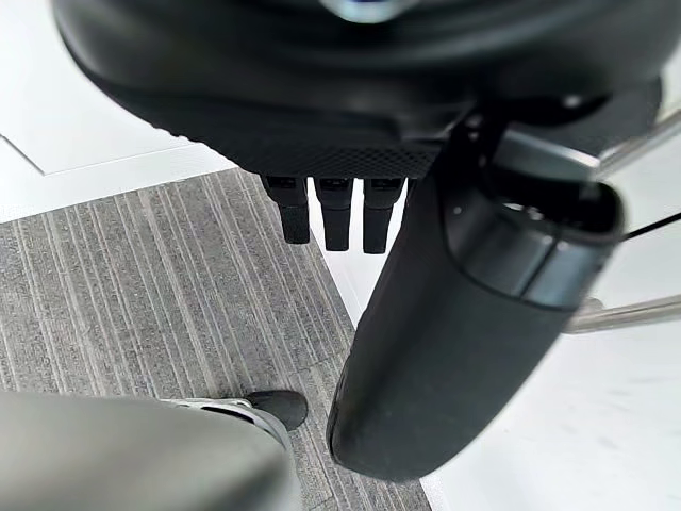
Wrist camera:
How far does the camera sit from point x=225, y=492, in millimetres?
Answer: 133 millimeters
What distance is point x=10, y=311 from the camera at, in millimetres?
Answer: 519 millimeters
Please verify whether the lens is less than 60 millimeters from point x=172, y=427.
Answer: no
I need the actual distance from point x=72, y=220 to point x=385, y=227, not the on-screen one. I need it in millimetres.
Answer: 681 millimeters
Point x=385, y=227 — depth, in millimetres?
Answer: 152 millimeters
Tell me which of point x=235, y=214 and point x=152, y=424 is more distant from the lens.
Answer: point x=235, y=214
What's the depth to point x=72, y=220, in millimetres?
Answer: 574 millimeters
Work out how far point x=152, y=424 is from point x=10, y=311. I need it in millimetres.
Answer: 623 millimeters
